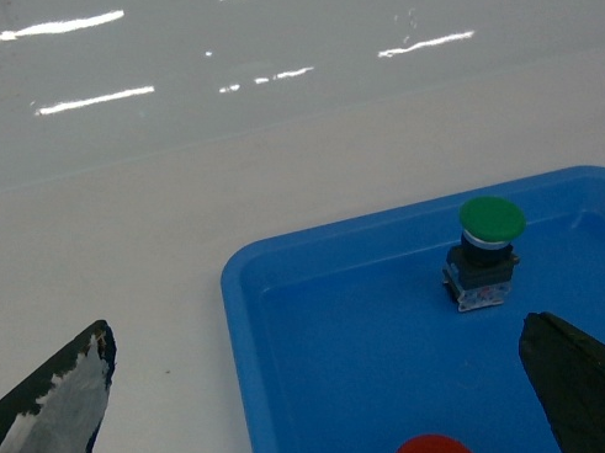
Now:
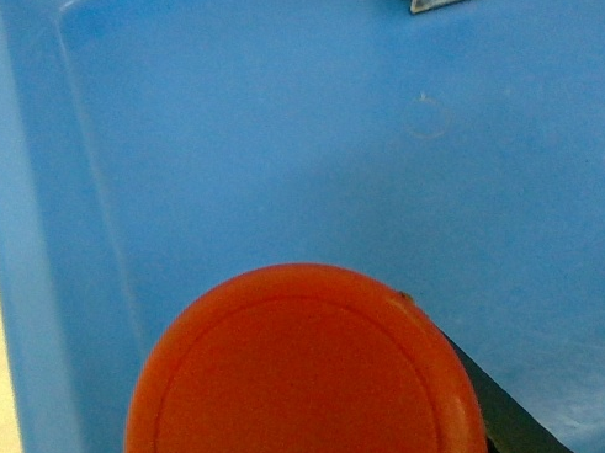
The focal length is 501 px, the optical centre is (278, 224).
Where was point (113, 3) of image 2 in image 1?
[288, 289]
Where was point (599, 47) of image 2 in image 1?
hidden
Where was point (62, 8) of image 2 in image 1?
[260, 290]
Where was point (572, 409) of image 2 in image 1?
out of view
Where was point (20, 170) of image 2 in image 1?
[257, 385]
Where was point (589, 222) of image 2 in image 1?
hidden
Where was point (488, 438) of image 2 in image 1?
on the gripper
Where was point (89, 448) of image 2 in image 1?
out of view
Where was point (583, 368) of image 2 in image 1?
out of view
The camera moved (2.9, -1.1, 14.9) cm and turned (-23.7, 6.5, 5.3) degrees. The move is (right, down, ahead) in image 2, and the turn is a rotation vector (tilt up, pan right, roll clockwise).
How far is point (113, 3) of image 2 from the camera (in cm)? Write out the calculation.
Same point in image 1: (288, 289)
Lens distortion: small
Corrected for the turn = (288, 289) rotated by (23.7, -6.5, -5.3) degrees = (226, 79)
Shift in x = 226 - 113 = 113 px
Pixels from centre = 226 - 278 = -52 px
Depth = (focal length × move right - pixels from centre × move ahead) / shift = (501 × 2.9 - (-52) × 14.9) / 113 = (1452.9 - (-774.8)) / 113 = 2227.7 / 113 = 19.7 cm
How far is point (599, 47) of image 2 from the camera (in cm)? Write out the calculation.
Same point in image 1: hidden, so can't triangulate
Depth ≈ 18.0 cm
